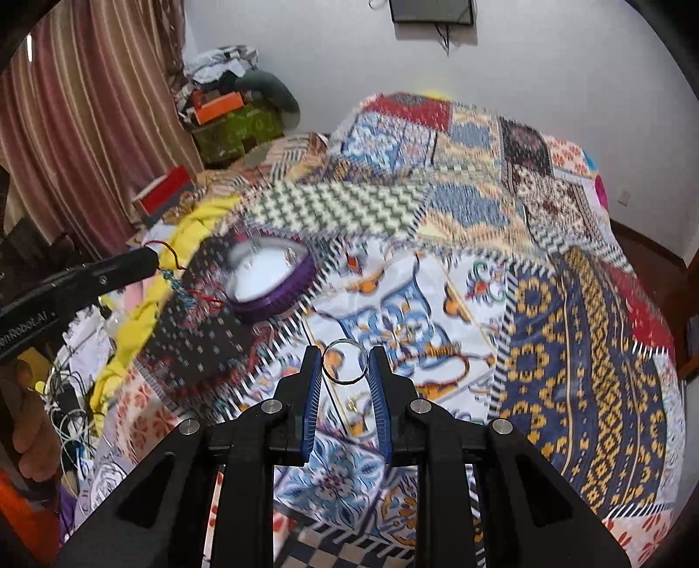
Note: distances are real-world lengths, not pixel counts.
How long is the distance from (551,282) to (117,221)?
1886 millimetres

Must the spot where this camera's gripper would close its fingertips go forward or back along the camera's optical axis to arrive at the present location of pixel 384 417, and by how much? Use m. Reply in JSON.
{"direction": "back", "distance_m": 0.050}

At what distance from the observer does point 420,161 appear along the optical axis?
0.55 meters

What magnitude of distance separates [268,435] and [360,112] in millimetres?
767

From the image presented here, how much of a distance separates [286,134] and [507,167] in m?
1.65

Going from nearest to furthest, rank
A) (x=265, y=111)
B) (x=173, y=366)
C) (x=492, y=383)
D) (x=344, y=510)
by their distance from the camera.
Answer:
(x=344, y=510) < (x=492, y=383) < (x=173, y=366) < (x=265, y=111)

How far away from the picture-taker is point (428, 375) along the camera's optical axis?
20.8cm

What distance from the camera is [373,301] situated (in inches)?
10.29

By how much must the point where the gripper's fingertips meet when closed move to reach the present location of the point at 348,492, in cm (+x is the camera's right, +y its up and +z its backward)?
(0.4, -10.6, -2.0)

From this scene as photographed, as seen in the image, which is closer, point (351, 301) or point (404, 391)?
point (404, 391)

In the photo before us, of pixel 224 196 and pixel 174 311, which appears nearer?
pixel 174 311

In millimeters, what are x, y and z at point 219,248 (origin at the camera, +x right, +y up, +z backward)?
(-173, 57, -355)

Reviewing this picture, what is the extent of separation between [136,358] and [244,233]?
0.25 m

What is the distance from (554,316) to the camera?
195 millimetres

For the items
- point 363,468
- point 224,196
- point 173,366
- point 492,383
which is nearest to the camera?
point 363,468

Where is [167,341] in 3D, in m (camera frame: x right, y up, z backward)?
(-0.229, -0.070, -0.301)

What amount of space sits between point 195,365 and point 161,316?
176 mm

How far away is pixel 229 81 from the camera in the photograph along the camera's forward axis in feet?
3.61

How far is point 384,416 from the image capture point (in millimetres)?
80

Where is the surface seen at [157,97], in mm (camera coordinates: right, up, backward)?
(-1189, 1242, -1108)

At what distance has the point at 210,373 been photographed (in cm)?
22.1

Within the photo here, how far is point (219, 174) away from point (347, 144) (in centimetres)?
60.6

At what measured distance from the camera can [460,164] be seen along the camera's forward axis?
0.50 metres

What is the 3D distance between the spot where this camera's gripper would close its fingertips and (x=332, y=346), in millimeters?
107

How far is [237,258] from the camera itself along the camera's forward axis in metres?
0.30

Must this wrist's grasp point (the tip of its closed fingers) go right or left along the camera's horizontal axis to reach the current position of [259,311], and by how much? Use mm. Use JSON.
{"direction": "left", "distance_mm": 81}

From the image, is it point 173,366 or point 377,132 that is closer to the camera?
point 173,366
